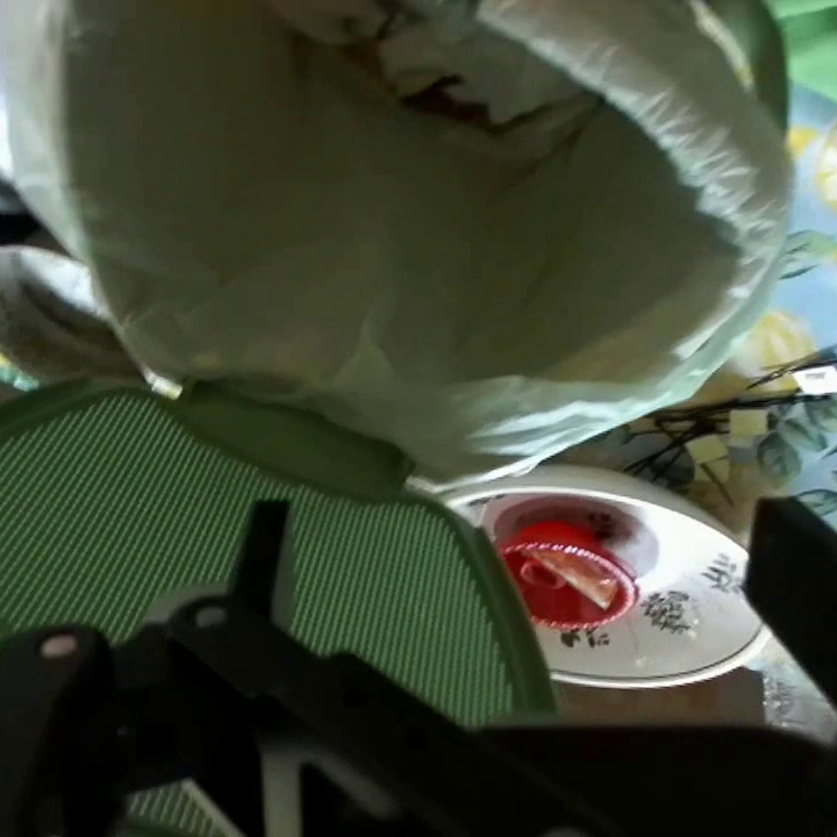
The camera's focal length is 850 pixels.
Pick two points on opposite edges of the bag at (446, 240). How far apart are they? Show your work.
Actual size ≈ 27.5 cm
Opposite edges: (61, 240), (781, 240)
Size in the image = 781 − 61 = 720 px
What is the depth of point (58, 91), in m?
0.311
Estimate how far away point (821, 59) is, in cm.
42.2
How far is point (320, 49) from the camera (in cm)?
47.5
